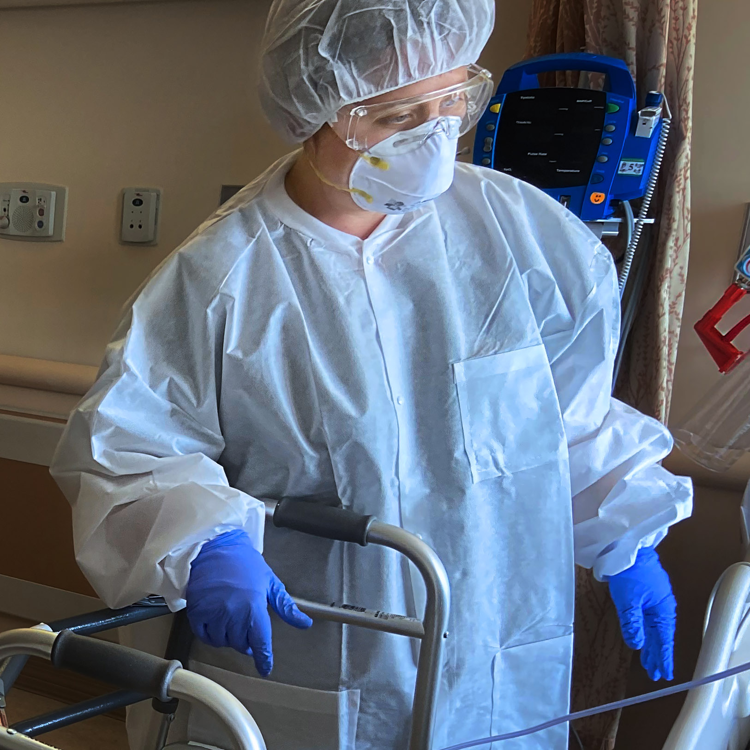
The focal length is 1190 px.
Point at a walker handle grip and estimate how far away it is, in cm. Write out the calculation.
Pixel: (114, 664)
Edges: (52, 645), (170, 681)
Apparent size = sqrt((170 - 52)^2 + (681 - 645)^2) = 123 px
Actual size: about 10.9 cm
Depth = focal length * actual size / apparent size = 1190 * 10.9 / 123 = 105.5 cm
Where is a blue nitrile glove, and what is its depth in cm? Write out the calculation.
Pixel: (237, 598)
Edges: (207, 542), (272, 668)
Apparent size = sqrt((272 - 207)^2 + (668 - 542)^2) = 142 px
Actual size: about 15.0 cm
Depth = focal length * actual size / apparent size = 1190 * 15.0 / 142 = 125.7 cm
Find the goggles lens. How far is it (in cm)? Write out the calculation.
Pixel: (419, 111)
Edges: (345, 133), (491, 91)
Apparent size = sqrt((491 - 345)^2 + (133 - 91)^2) = 152 px
Actual size: about 17.9 cm
Depth = focal length * actual size / apparent size = 1190 * 17.9 / 152 = 140.1 cm
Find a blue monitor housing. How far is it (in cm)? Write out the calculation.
Pixel: (572, 134)
Edges: (485, 111), (655, 156)
Apparent size = sqrt((655 - 485)^2 + (156 - 111)^2) = 176 px
Actual size: about 24.5 cm
Depth = focal length * actual size / apparent size = 1190 * 24.5 / 176 = 165.7 cm
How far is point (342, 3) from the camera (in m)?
1.36
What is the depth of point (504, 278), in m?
1.49
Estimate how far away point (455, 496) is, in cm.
144.0
